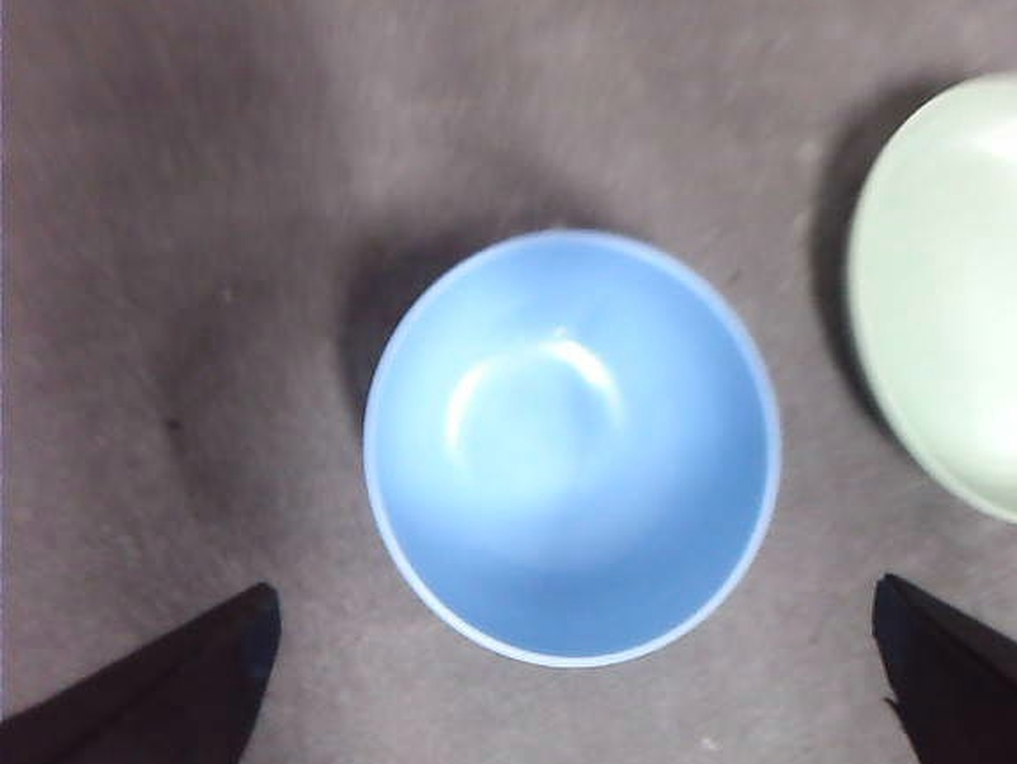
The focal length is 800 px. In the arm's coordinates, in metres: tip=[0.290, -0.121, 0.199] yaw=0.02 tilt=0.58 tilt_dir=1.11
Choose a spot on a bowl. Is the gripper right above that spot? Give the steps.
Bowl: at (571, 444)
Where the gripper would land: (455, 566)
Error right in the picture ≈ 0.047 m
Error up in the picture ≈ 0.044 m
Picture right, in the arm's axes = (cos(yaw), sin(yaw)) = (cos(0.02), sin(0.02)) = (1.000, 0.020)
Picture up, in the arm's axes = (-sin(yaw), cos(yaw)) = (-0.020, 1.000)
Move = error right × picture right + error up × picture up = 0.047 × (1.000, 0.020) + 0.044 × (-0.020, 1.000) = (0.046, 0.045) m
Target = tip + move = (0.290, -0.121) + (0.046, 0.045) = (0.336, -0.076) m
Distance to move = √(0.046² + 0.045²) = 0.064 m
Lined up (within 0.02 m)? 0.064 ≥ 0.02, so no
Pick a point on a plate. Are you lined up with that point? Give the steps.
Plate: at (1001, 293)
Where the gripper would land: (455, 566)
Error right in the picture ≈ 0.253 m
Error up in the picture ≈ 0.119 m
Picture right, in the arm's axes = (cos(yaw), sin(yaw)) = (cos(0.02), sin(0.02)) = (1.000, 0.020)
Picture up, in the arm's axes = (-sin(yaw), cos(yaw)) = (-0.020, 1.000)
Move = error right × picture right + error up × picture up = 0.253 × (1.000, 0.020) + 0.119 × (-0.020, 1.000) = (0.251, 0.124) m
Target = tip + move = (0.290, -0.121) + (0.251, 0.124) = (0.541, 0.003) m
Distance to move = √(0.251² + 0.124²) = 0.280 m
Lined up (within 0.02 m)? 0.280 ≥ 0.02, so no
